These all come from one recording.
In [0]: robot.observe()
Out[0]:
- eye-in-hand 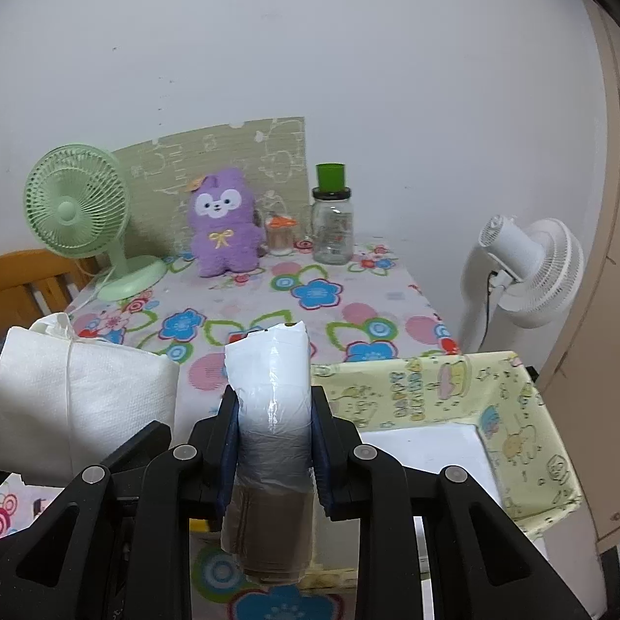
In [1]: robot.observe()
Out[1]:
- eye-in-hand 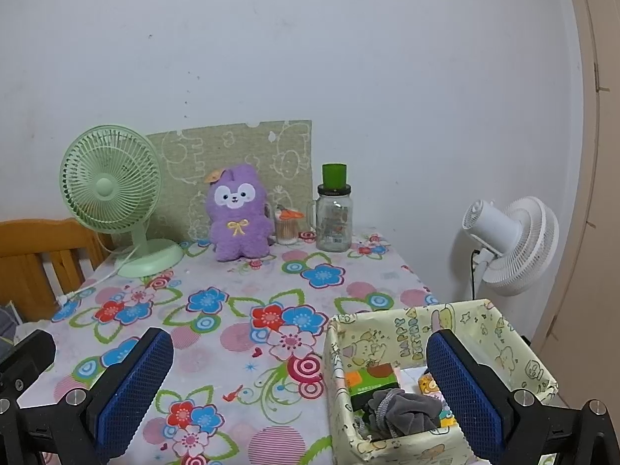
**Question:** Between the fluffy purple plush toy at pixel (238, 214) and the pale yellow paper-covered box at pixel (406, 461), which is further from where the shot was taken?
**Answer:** the fluffy purple plush toy

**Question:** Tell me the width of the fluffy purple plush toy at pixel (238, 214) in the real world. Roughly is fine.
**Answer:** 129 millimeters

